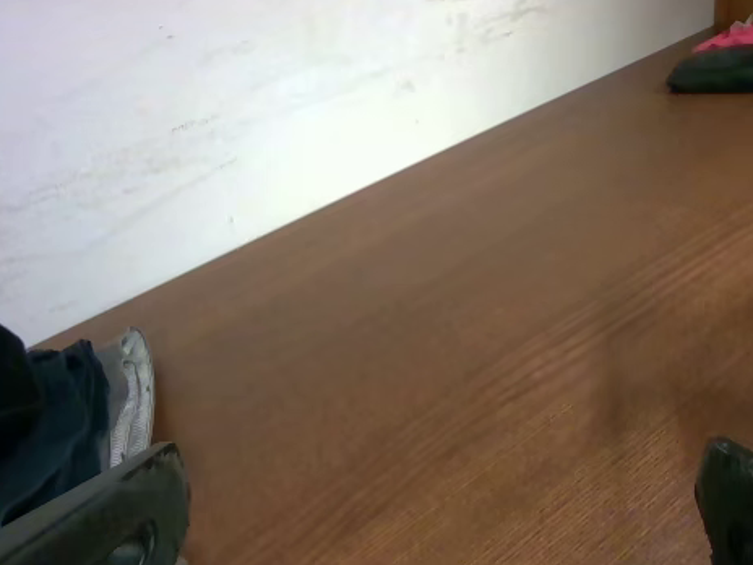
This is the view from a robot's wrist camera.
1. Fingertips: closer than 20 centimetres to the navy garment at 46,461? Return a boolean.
false
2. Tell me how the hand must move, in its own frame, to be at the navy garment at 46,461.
22.0 centimetres left / 14.4 centimetres down / 14.3 centimetres forward
